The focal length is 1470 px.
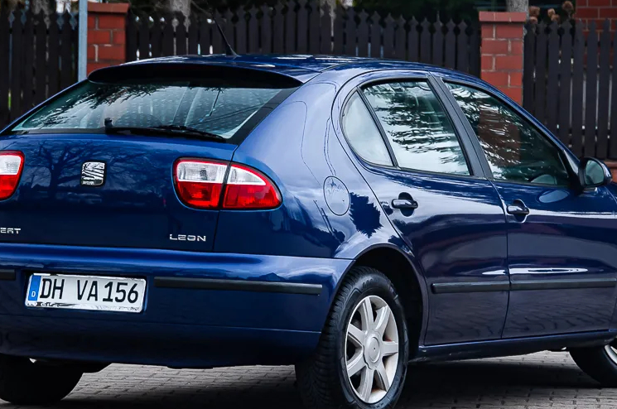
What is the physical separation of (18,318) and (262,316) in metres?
1.04

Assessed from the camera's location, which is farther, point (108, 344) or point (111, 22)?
point (111, 22)

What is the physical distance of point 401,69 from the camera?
683 centimetres

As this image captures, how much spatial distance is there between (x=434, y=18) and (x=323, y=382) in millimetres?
33197

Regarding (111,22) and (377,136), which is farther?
(111,22)

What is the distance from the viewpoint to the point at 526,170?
7.18m

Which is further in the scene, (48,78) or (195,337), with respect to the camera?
(48,78)

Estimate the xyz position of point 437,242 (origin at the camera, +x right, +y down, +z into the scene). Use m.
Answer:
(0.56, 0.17, 6.39)

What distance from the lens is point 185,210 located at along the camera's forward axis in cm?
573

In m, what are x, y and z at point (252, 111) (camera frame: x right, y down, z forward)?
(-0.23, -0.38, 6.00)

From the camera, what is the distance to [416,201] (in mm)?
6320

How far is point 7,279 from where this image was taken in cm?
597

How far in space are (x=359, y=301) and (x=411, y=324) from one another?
54 centimetres

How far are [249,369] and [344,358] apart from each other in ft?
7.69

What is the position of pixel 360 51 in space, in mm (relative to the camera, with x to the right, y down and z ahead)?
(594, -1738, 16641)

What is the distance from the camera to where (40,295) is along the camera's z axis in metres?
5.90

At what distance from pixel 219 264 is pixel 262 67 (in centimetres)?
106

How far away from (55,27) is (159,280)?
39.0ft

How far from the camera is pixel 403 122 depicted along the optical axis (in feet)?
21.6

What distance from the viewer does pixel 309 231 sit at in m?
5.76

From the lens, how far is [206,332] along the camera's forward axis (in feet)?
18.7
